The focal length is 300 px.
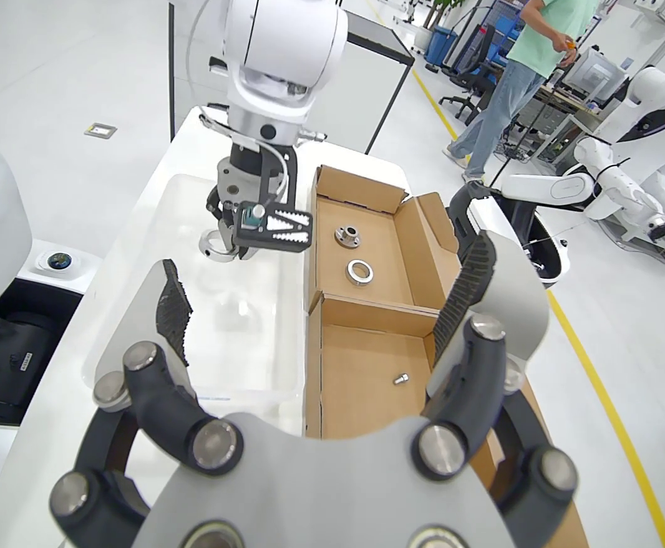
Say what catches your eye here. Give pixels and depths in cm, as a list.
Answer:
- small bolt (399, 379): 46.0 cm

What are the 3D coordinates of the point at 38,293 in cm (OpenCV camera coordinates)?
(-63.3, 4.5, 62.4)

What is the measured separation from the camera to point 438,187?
2.364 meters

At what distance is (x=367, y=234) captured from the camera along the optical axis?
2.079ft

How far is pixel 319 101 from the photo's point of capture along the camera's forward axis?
982 mm

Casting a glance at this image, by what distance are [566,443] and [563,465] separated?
71.44 inches

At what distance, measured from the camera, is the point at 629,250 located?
301.5cm

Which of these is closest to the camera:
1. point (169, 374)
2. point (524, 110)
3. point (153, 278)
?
point (169, 374)

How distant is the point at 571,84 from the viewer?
3.331 metres

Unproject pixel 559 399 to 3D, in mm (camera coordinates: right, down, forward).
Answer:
(1137, 641, 1523)

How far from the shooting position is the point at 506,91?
2041mm

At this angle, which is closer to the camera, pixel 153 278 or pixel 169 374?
pixel 169 374

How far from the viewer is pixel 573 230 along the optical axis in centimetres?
281.3

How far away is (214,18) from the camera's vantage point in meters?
0.236

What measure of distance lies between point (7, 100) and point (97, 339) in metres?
2.215

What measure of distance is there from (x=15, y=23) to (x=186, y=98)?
8.634 feet

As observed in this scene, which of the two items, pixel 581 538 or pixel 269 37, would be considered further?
pixel 581 538

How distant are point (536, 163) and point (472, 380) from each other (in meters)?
4.622
